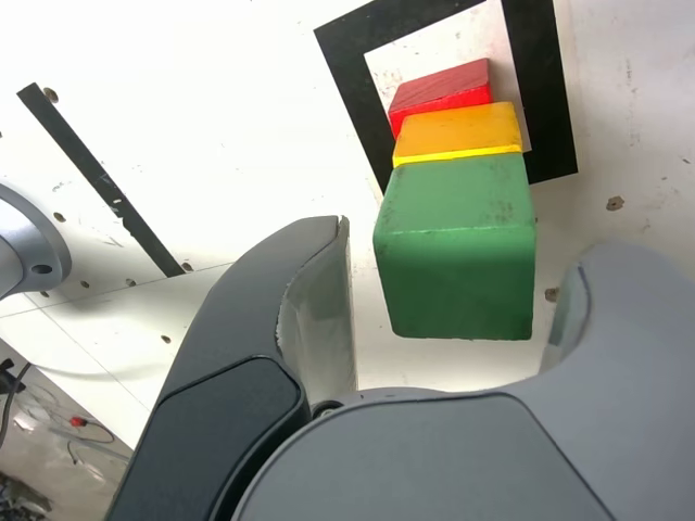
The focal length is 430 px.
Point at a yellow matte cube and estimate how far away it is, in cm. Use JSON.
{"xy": [458, 132], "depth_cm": 14.2}
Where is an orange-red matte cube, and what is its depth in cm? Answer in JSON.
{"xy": [440, 91], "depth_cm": 17.1}
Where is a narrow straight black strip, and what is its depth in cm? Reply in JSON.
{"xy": [103, 179], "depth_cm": 28.3}
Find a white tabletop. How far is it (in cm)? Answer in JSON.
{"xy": [218, 109], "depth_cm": 23.1}
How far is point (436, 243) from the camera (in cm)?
10.3
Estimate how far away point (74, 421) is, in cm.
246.0
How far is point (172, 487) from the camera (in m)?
0.058
